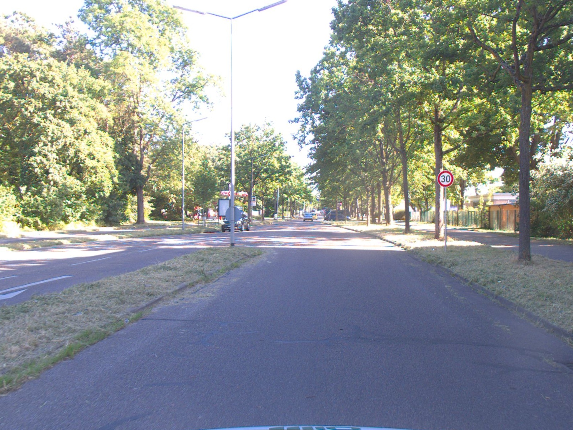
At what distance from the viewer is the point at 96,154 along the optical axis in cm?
4674

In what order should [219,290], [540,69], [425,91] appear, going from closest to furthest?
[219,290], [540,69], [425,91]

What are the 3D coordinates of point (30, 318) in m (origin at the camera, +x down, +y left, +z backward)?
(1.27, 3.32, -7.49)

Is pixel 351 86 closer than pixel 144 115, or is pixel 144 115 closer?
pixel 351 86

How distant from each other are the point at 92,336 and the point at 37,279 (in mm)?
7618

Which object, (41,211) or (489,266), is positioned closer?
(489,266)

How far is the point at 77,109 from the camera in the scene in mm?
44221

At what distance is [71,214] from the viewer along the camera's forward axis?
45997 mm

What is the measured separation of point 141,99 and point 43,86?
1405cm

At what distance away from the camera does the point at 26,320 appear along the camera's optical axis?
24.6ft

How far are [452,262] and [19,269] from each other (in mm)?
12189

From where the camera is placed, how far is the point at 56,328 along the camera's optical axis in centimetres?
708

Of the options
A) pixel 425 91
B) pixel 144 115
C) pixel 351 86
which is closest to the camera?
pixel 425 91

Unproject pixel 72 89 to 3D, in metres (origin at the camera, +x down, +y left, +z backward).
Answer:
(-9.50, 17.04, -46.00)

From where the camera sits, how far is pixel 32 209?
1591 inches

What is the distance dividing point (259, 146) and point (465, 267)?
65.8 metres

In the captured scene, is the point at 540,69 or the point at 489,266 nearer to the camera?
the point at 489,266

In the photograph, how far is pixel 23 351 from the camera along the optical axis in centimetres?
602

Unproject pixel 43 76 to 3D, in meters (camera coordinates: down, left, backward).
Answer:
(-9.43, 17.43, -41.28)

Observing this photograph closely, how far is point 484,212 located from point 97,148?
107 ft

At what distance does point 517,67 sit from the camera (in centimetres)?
1462

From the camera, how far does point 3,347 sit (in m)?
6.05

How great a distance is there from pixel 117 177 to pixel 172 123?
321 inches
